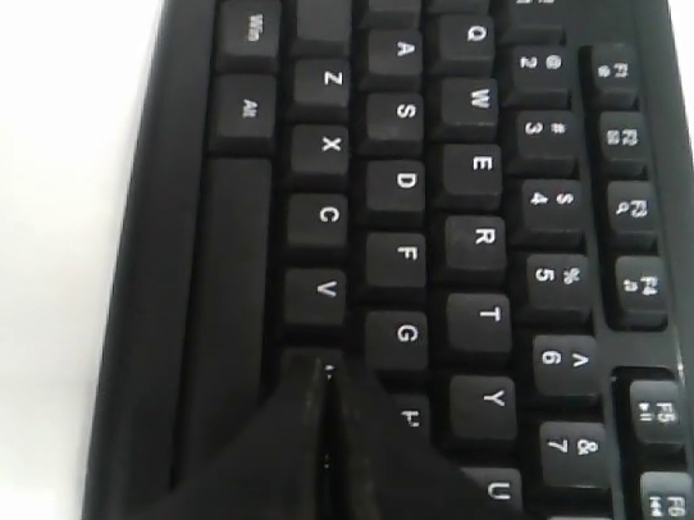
Query: Tell me the distance from the camera to the keyboard at pixel (419, 174).
Result: Approximately 0.156 meters.
Query: What's the forward offset of the key at pixel (242, 117) from the fingertips along the tool axis?
Result: About 0.063 meters along the axis.
Query: how much to nudge the hand left or right for the keyboard at pixel (419, 174)
Result: Maybe 0.023 meters to the right.
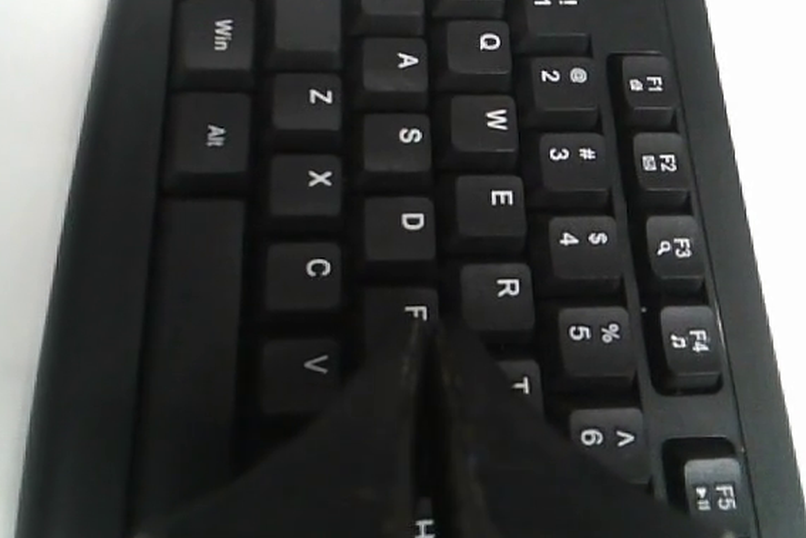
Query: Tell me the distance from the camera to the key at pixel (215, 32).
Result: Approximately 0.152 meters.
Query: What's the forward offset of the keyboard at pixel (370, 117) from the fingertips along the tool axis?
Result: About 0.045 meters along the axis.
Query: how much to nudge the hand left or right for the key at pixel (215, 32)
Result: Maybe 0.045 meters to the left.
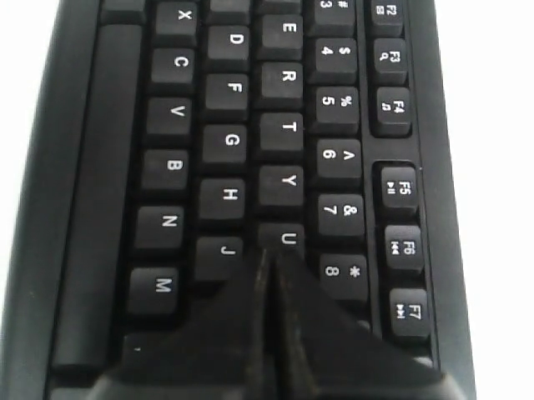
Query: Tell me the distance from the camera to the keyboard at pixel (210, 129).
Result: Approximately 0.136 meters.
Query: What's the forward offset of the key at pixel (280, 39) from the fingertips along the tool axis?
Result: About 0.052 meters along the axis.
Query: how much to nudge the hand left or right for the key at pixel (280, 39)
Result: Maybe 0.004 meters to the right.
